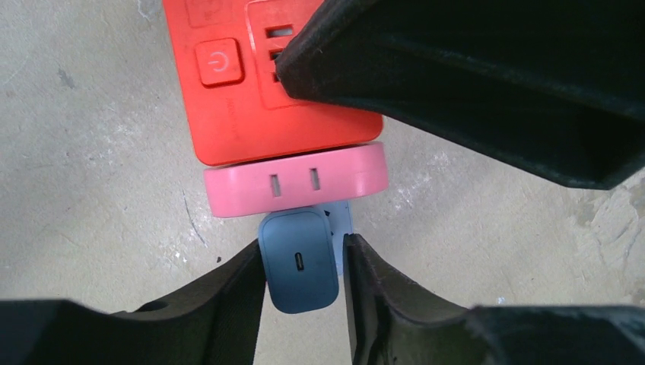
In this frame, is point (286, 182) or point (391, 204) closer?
point (286, 182)

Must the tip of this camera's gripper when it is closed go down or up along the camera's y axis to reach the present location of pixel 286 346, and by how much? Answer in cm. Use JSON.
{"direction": "down", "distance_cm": 7.8}

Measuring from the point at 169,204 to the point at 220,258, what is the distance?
0.042 m

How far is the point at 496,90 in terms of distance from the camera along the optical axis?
69 mm

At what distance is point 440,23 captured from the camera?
0.188 ft

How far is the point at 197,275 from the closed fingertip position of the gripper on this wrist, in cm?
8.7

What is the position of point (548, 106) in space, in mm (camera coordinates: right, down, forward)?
(46, -16, 67)

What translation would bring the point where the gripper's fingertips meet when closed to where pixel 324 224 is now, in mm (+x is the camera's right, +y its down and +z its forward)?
(7, -9, -24)

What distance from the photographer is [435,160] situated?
19.8 centimetres

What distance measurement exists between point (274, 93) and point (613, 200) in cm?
24.3

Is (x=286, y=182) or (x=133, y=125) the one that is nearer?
(x=286, y=182)

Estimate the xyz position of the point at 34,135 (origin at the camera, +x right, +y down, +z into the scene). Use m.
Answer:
(-0.154, -0.026, 0.170)

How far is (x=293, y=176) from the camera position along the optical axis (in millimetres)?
103

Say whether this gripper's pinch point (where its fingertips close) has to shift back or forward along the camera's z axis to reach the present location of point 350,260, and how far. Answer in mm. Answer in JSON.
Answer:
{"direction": "back", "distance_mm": 26}

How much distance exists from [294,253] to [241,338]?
0.123 ft

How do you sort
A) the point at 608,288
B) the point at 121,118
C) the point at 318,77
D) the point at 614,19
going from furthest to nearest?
1. the point at 608,288
2. the point at 121,118
3. the point at 318,77
4. the point at 614,19

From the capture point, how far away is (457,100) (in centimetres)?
7.4

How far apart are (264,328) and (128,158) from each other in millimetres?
127

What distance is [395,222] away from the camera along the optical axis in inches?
7.93

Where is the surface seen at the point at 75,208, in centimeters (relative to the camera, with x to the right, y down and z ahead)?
(-13.9, 1.3, 17.8)

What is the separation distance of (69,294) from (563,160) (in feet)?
0.785

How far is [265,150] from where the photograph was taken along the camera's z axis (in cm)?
9.9

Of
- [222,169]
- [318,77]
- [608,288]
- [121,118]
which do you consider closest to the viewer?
[318,77]

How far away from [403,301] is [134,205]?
0.542 ft

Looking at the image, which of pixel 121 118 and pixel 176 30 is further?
pixel 121 118

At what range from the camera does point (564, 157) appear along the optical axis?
0.066m

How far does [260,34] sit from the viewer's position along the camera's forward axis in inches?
3.70
